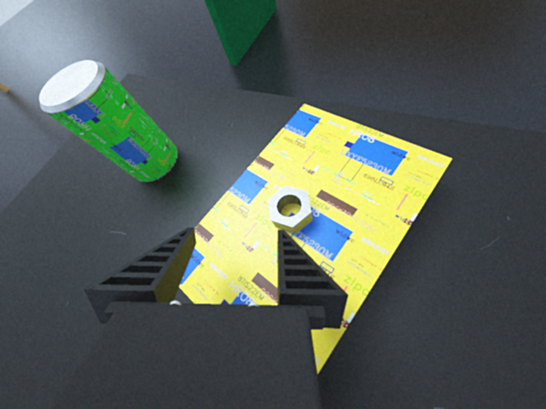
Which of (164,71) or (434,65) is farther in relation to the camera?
(164,71)

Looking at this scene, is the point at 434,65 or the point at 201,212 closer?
the point at 201,212

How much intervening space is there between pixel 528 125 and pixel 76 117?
130.0cm

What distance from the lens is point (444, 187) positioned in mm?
220

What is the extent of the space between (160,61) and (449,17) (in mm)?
1723

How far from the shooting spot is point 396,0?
4.472ft

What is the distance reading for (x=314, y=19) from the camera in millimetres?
1463

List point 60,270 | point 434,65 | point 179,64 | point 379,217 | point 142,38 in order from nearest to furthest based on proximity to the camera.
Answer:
point 379,217
point 60,270
point 434,65
point 179,64
point 142,38

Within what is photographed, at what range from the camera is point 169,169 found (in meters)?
0.300

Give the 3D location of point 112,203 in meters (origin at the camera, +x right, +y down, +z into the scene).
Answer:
(-0.205, -0.002, 0.305)

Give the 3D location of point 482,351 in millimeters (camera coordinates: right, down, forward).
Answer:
(144, 101, 165)

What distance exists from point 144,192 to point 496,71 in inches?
55.67

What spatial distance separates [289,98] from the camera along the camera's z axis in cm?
31.7

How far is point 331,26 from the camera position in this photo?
1390mm

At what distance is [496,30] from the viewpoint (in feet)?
3.606

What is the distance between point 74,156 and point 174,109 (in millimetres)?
170

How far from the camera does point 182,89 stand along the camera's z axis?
379 mm
